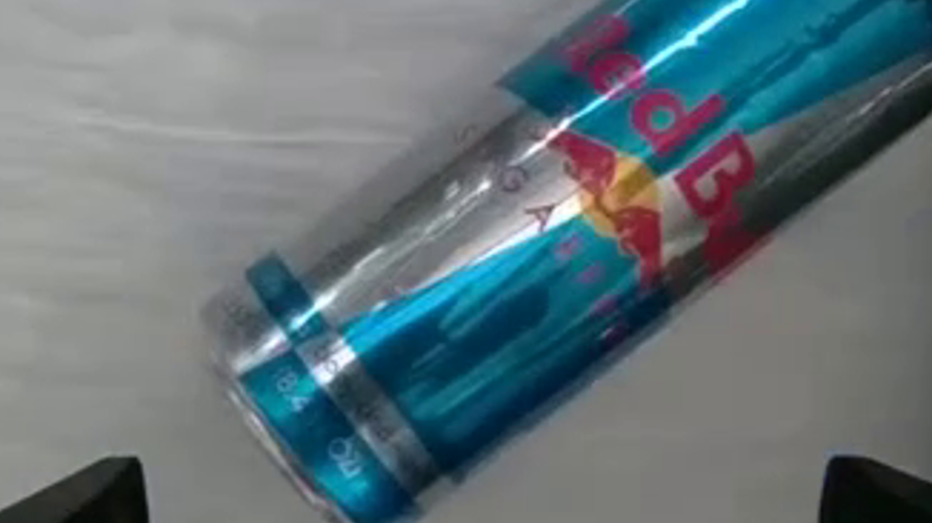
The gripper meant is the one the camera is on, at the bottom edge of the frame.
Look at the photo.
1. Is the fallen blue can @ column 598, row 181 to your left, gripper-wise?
No.
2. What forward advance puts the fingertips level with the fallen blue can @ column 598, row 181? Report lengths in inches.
1.8 in forward.
